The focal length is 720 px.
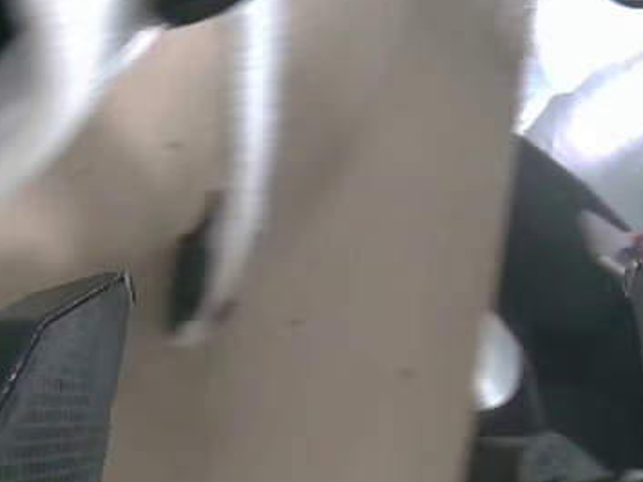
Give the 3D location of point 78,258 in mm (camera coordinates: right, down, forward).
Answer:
(-45, 3, 134)

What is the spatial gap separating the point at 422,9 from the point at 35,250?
0.170 m

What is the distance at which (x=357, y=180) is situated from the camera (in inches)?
7.60

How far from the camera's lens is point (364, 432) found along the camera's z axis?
154mm

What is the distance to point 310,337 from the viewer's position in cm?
16.0

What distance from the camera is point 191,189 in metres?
0.159

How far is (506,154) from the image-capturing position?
23.0cm

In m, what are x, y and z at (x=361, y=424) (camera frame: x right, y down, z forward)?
(0.009, 0.040, 0.155)

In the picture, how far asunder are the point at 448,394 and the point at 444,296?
28 millimetres

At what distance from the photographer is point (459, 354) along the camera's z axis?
0.175 m

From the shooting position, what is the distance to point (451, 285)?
188 millimetres

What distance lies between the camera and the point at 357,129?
20.3 cm

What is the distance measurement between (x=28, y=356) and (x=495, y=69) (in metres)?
0.218

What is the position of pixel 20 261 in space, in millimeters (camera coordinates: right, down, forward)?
(-52, 4, 125)

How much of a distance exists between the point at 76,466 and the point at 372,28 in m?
0.180

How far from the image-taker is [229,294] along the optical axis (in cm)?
15.1

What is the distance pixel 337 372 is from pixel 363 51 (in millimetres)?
107
